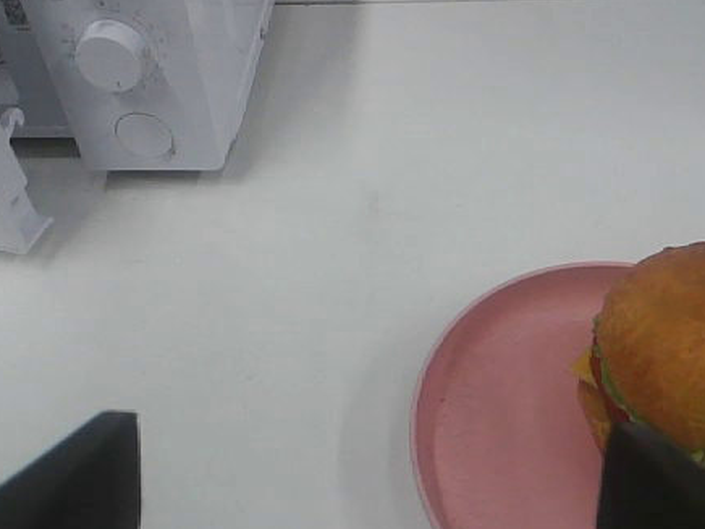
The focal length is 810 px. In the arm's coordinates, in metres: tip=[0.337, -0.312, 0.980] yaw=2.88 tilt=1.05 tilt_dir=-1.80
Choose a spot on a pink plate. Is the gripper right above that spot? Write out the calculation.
Pink plate: pixel (508, 440)
Spot straight below the gripper: below the image
Error right in the image ≈ 0.058 m
Error up in the image ≈ 0.129 m
Image right, in the arm's axes = (cos(yaw), sin(yaw)) = (cos(2.88), sin(2.88)) = (-0.966, 0.259)
Image up, in the arm's axes = (-sin(yaw), cos(yaw)) = (-0.259, -0.966)
Move = error right × image right + error up × image up = 0.058 × (-0.966, 0.259) + 0.129 × (-0.259, -0.966) = (-0.089, -0.110) m
Target = tip + move = (0.337, -0.312) + (-0.089, -0.110) = (0.248, -0.422) m
Distance to move = √((-0.089)² + (-0.110)²) = 0.141 m
Lined up (within 0.02 m)? 0.141 ≥ 0.02, so no
